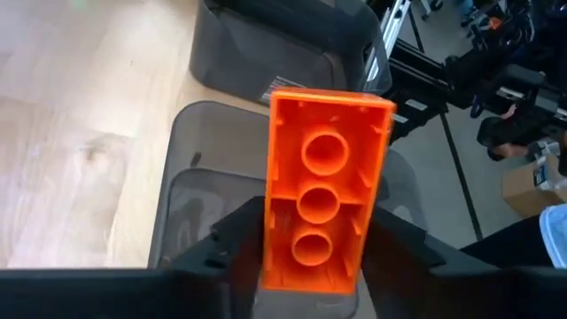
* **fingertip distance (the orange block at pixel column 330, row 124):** 41 millimetres.
